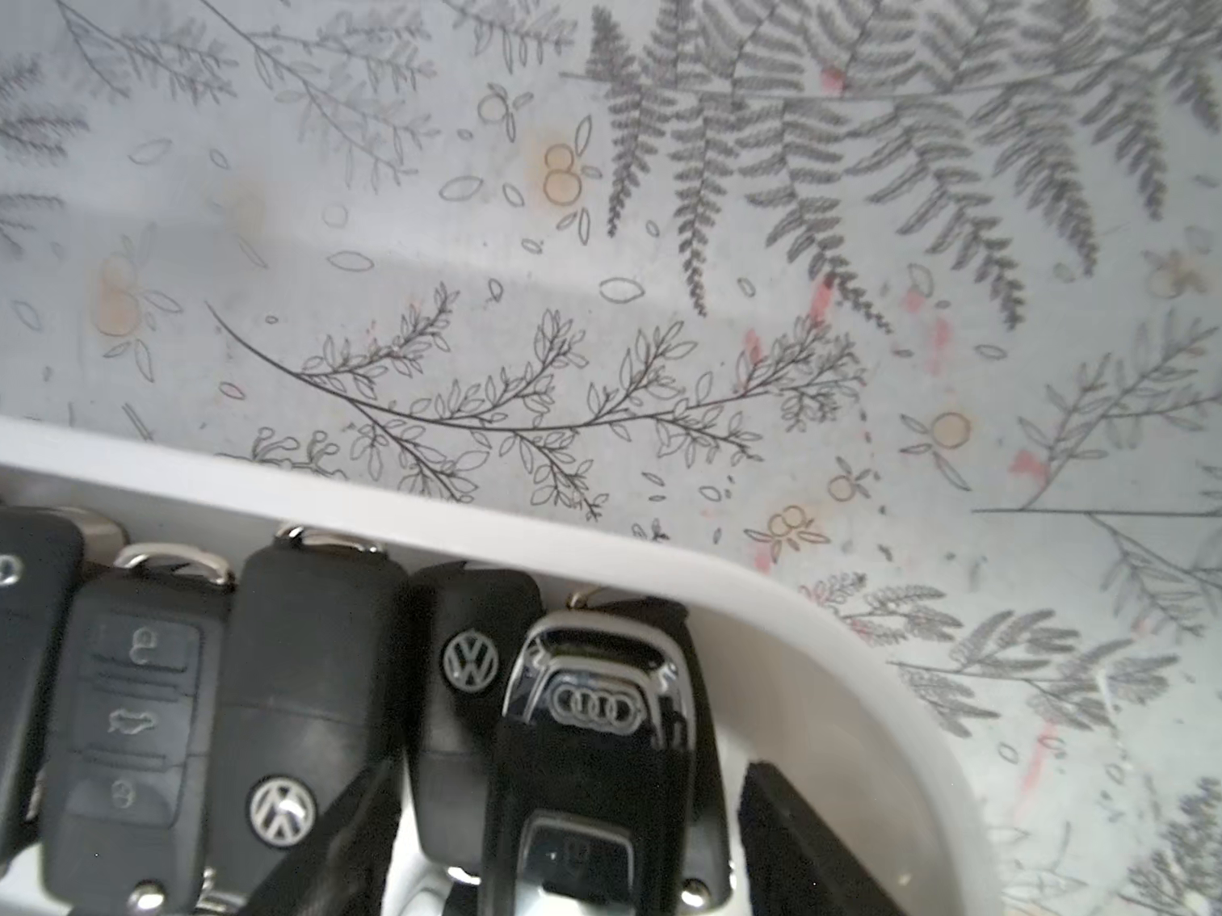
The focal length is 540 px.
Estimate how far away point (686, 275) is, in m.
0.130
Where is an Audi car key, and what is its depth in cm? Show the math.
Pixel: (599, 729)
Edges: (490, 785), (690, 802)
Size in pixels = sqrt((690 - 490)^2 + (802 - 785)^2) = 201 px
Physical size ≈ 3.8 cm
Distance from the camera = focal length * physical size / size in pixels = 540 * 3.8 / 201 = 10.2 cm
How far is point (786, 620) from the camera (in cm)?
6.6
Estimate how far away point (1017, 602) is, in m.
0.127
